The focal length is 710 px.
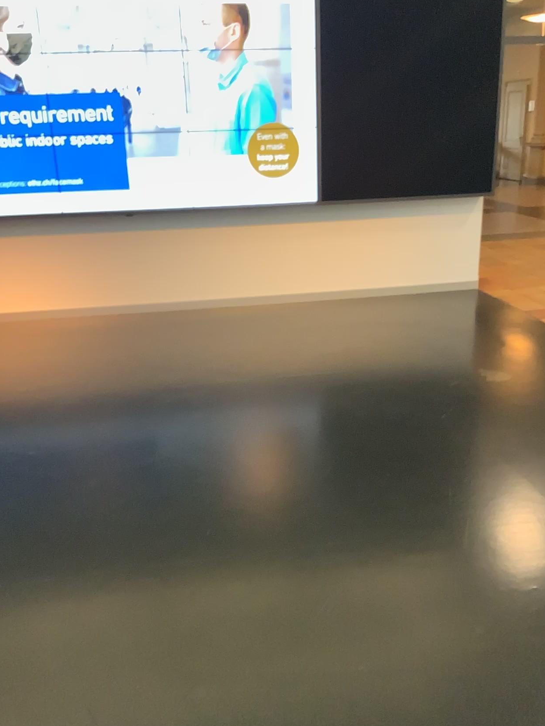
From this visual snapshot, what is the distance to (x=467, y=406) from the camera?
3.90 metres

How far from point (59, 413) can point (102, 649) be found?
6.68 feet

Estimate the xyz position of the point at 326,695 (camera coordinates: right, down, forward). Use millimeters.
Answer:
(149, 928, 1970)

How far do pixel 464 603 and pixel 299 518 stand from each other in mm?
767

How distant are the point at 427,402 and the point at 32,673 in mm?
2538

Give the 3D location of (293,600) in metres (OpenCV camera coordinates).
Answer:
(0.07, 0.79, 2.36)

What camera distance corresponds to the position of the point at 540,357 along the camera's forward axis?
466 centimetres

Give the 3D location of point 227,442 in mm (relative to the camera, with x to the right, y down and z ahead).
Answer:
(-227, 400, 3551)

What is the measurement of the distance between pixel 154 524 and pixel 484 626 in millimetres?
1308

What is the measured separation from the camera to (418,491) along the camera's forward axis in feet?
9.93

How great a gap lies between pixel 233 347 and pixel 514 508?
2.55m

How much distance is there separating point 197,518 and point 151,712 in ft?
3.25

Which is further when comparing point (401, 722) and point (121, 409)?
point (121, 409)

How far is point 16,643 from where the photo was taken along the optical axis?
222 cm

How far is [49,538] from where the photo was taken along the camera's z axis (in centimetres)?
277

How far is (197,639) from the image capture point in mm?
2199

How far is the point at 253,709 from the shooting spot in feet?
6.35

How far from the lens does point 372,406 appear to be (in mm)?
3934

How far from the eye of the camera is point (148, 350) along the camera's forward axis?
4989 millimetres
